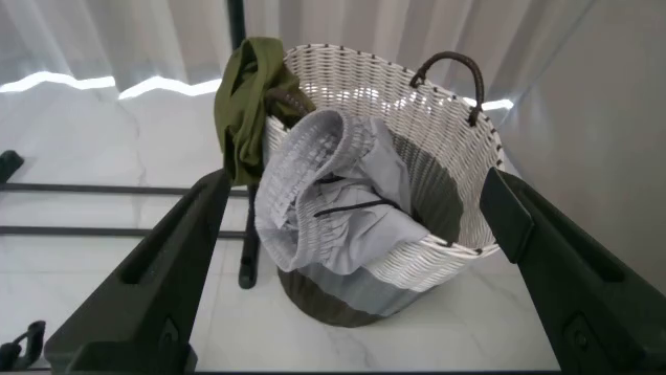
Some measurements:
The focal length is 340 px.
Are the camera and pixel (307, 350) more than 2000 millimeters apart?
no
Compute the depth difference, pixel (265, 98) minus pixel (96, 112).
-698 millimeters
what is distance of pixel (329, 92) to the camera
720 millimeters
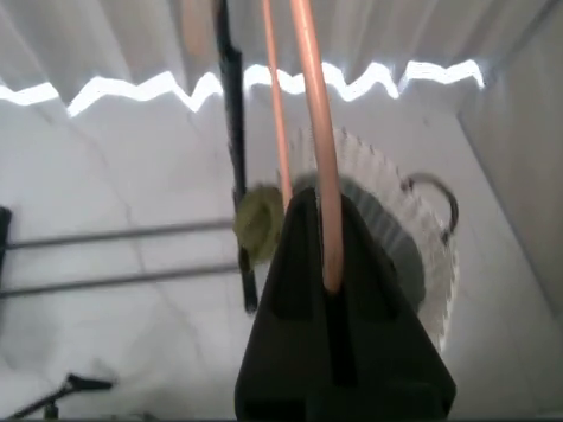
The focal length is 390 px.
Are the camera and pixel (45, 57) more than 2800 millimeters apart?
no
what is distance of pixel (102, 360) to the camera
1018 millimeters
